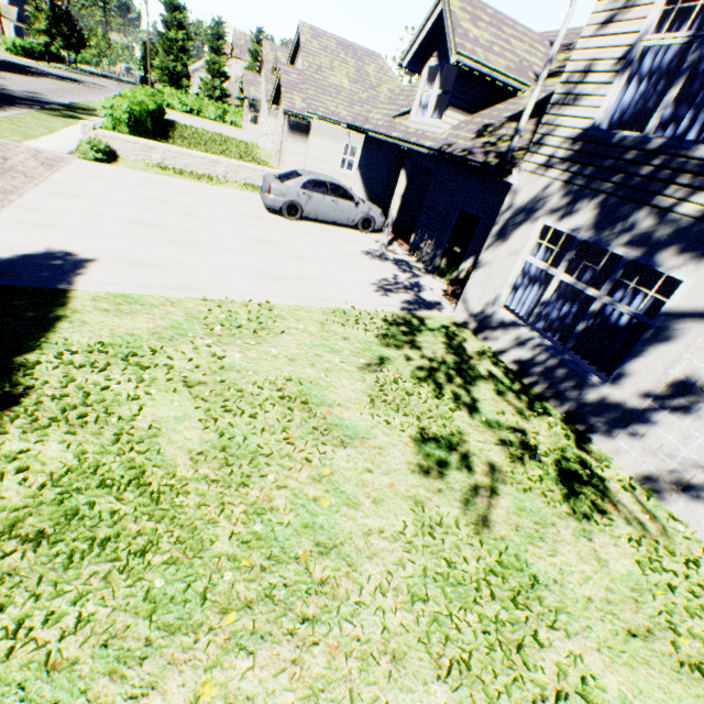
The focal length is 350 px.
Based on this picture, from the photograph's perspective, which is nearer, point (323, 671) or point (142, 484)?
point (323, 671)

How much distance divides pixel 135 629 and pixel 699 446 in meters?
6.69

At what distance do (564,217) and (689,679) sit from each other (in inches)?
255

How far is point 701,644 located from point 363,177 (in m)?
16.9

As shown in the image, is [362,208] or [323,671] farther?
[362,208]

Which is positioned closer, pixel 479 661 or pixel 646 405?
pixel 479 661

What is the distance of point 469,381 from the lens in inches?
262

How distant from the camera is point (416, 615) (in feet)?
10.2

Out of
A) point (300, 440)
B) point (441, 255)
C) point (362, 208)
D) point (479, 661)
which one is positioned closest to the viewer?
point (479, 661)

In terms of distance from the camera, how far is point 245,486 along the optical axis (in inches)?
146

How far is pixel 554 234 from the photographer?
707 cm

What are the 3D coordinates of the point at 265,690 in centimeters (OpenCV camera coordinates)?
(-60, 236, 246)

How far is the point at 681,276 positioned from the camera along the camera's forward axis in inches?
195

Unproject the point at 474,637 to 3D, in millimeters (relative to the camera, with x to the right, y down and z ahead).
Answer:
(1059, 2464, 3039)

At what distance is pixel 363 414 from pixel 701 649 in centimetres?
421

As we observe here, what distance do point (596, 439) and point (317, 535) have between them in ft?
16.9

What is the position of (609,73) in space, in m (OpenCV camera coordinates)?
(4.29, -4.64, 5.85)

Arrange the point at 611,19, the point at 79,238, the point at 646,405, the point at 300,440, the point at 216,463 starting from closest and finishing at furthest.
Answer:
1. the point at 216,463
2. the point at 300,440
3. the point at 646,405
4. the point at 611,19
5. the point at 79,238

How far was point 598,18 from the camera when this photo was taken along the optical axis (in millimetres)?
6020

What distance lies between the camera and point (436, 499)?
4.18 metres

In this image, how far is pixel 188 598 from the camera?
9.11ft

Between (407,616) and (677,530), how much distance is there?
14.1 ft

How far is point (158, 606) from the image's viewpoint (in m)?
2.69
